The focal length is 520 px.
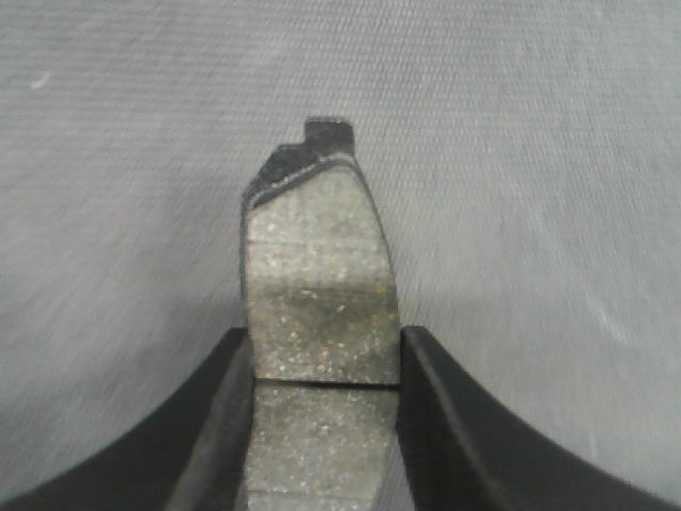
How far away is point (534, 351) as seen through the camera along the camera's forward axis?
6.44 inches

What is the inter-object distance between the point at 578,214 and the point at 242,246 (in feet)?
0.351

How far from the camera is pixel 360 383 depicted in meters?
0.117

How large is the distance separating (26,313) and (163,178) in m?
0.051

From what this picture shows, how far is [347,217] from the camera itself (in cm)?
11.3

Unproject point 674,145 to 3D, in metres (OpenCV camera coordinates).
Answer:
(0.112, -0.028, 0.169)

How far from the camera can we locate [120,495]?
0.061 metres

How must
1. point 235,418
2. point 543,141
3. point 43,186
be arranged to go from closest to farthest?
point 235,418
point 43,186
point 543,141

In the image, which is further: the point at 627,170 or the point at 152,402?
the point at 627,170

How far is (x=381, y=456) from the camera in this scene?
0.114m

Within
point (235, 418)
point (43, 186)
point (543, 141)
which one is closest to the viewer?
point (235, 418)

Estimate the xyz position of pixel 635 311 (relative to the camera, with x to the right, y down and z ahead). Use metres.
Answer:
(0.099, 0.025, 0.168)

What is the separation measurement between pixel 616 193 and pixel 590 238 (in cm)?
1.7

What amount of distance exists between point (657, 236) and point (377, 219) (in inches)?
4.28

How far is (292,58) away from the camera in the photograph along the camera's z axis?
0.151 meters

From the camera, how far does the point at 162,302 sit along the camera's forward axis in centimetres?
14.6

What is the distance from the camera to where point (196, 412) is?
83 millimetres

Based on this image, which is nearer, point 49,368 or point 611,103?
point 49,368

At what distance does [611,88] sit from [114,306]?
0.163 m

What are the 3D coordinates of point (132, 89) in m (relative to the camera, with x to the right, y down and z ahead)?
(-0.053, -0.039, 0.144)

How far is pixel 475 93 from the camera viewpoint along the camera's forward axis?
0.159 meters

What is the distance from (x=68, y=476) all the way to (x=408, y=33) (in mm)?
138

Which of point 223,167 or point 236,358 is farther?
point 223,167
